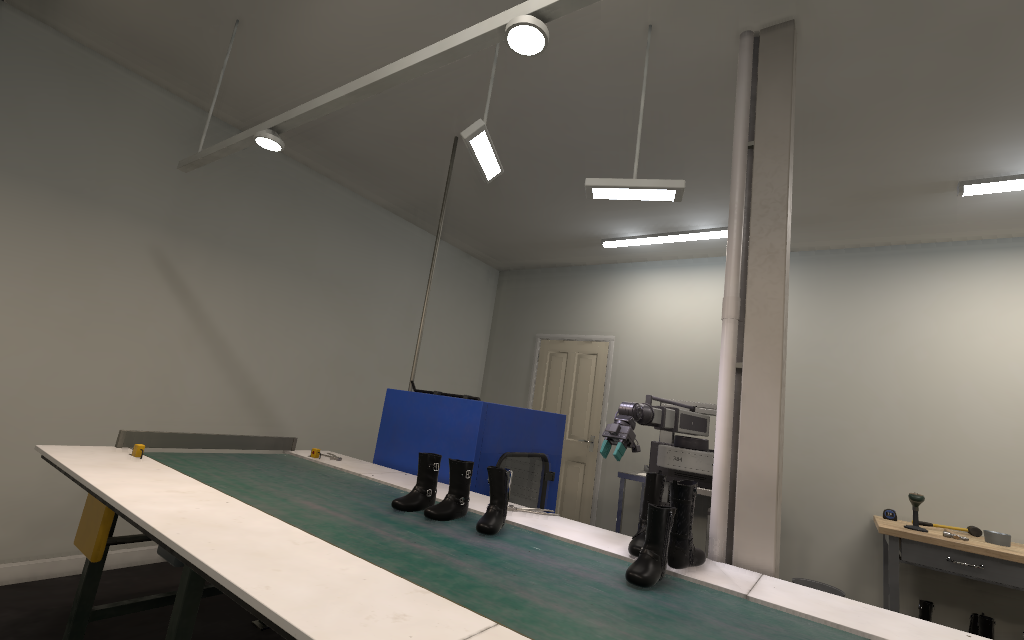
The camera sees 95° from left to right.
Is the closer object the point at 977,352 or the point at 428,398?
the point at 428,398

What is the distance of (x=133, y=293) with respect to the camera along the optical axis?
2.767m

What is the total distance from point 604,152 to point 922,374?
2.684 metres

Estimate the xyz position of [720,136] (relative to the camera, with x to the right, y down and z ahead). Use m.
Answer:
(1.128, -0.993, 2.563)

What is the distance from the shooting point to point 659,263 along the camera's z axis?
4533 mm

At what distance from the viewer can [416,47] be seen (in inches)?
88.11

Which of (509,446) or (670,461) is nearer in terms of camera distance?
(670,461)

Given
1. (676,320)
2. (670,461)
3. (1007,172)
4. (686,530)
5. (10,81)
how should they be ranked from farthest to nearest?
(676,320) > (1007,172) > (10,81) > (670,461) > (686,530)

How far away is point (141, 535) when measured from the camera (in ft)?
6.104

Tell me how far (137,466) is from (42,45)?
93.28 inches

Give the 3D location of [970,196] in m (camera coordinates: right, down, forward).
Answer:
(2.686, -0.723, 2.774)

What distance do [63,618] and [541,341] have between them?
392.5 centimetres

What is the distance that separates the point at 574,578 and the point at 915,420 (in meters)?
3.292

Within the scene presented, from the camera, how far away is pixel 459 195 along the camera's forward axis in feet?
12.335

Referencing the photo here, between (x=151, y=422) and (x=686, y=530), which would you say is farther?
(x=151, y=422)

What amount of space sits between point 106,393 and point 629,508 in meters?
3.837

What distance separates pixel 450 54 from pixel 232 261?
267.1cm

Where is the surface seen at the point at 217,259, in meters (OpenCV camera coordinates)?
(-1.948, -0.400, 3.133)

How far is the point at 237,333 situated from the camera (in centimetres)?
323.9

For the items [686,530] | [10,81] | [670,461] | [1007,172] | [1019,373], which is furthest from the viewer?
[1019,373]

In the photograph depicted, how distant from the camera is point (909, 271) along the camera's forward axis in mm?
3434

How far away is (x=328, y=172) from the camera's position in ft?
12.116

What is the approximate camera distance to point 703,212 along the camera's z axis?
344.8 cm
